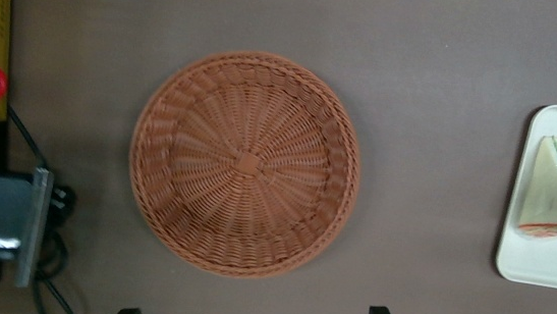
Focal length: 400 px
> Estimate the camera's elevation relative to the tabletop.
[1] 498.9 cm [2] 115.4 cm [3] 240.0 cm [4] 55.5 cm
4
